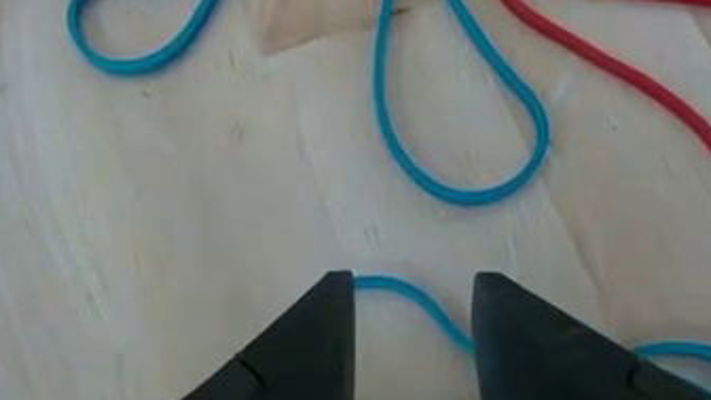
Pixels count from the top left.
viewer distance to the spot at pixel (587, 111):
14.0 cm
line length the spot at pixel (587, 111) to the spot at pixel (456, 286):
4.6 cm
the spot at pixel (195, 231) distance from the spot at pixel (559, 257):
7.0 cm
